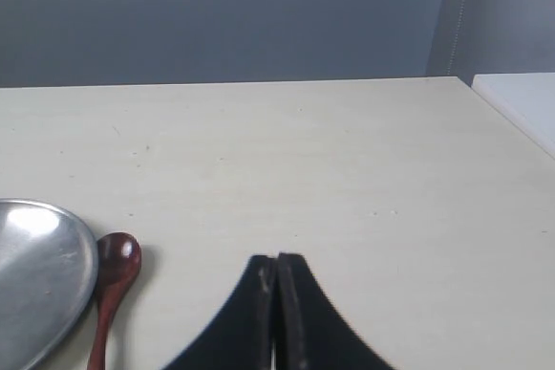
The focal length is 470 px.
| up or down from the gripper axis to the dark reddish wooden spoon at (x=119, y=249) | down |
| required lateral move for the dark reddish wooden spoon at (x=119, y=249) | left |
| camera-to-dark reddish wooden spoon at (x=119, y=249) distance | 36 cm |
